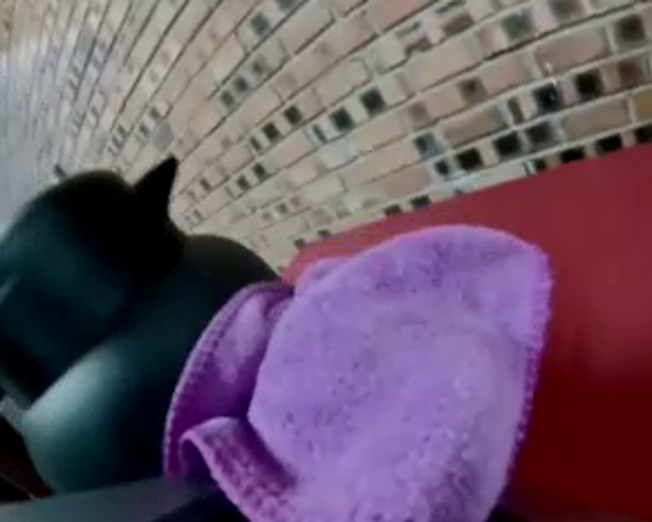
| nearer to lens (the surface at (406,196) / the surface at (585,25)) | The surface at (585,25) |
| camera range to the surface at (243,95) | 71.4 cm |
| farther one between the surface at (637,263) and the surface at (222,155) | The surface at (222,155) |
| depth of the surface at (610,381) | 13.8 cm |
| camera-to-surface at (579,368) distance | 15.5 cm |
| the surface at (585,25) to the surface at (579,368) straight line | 51.4 cm |
